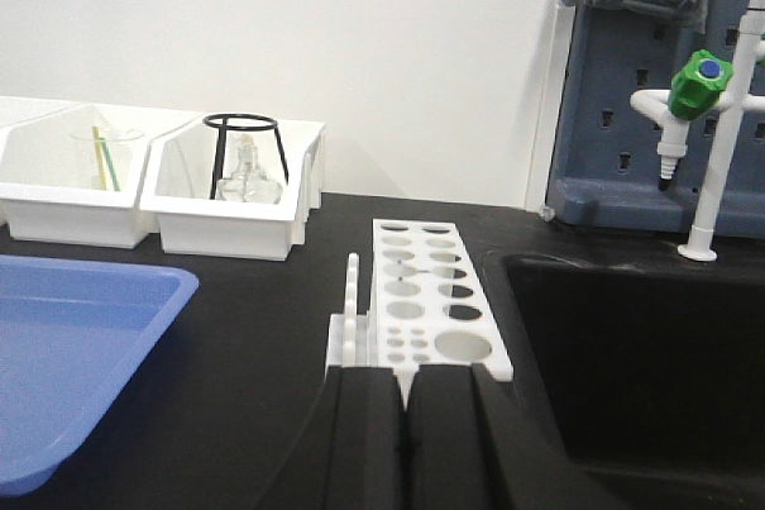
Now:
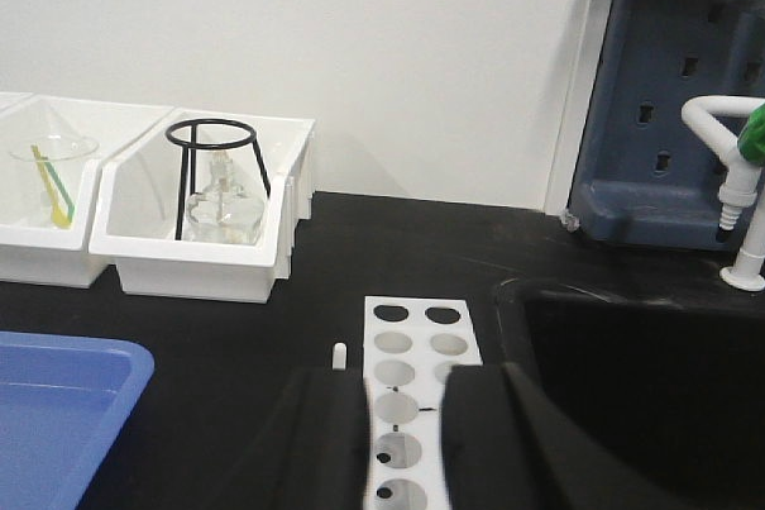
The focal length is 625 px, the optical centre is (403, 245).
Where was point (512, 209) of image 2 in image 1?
[497, 207]
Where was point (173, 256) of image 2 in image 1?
[209, 212]
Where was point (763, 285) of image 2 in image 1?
[714, 256]
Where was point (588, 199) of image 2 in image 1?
[561, 191]
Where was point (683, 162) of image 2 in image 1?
[642, 161]
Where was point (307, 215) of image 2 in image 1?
[318, 205]
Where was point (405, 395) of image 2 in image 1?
[406, 265]
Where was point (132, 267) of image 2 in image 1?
[173, 227]
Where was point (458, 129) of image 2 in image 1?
[448, 136]
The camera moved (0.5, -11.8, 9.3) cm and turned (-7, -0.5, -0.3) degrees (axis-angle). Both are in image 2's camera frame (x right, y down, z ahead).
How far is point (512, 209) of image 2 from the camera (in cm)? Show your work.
Same point in image 1: (497, 207)
Lens distortion: small
Without the rotation = (497, 207) rotated by (7, 0.5, 0.3) degrees = (504, 130)
Disparity in y = 130 - 209 = -79 px
Pixels from centre = 130 - 245 = -115 px
Depth = (focal length * move down - pixels from centre * move ahead) / disparity = (625 * (-11.8) - (-115) * 9.3) / (-79) = (-7375 - (-1069.5)) / (-79) = -6305.5 / (-79) = 79.8 cm
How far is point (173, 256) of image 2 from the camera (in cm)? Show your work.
Same point in image 1: (209, 212)
Lens distortion: small
Without the rotation = (209, 212) rotated by (7, 0.5, 0.3) degrees = (213, 134)
Disparity in y = 134 - 256 = -122 px
Pixels from centre = 134 - 245 = -111 px
Depth = (focal length * move down - pixels from centre * move ahead) / disparity = (625 * (-11.8) - (-111) * 9.3) / (-122) = (-7375 - (-1032.3)) / (-122) = -6342.7 / (-122) = 52.0 cm
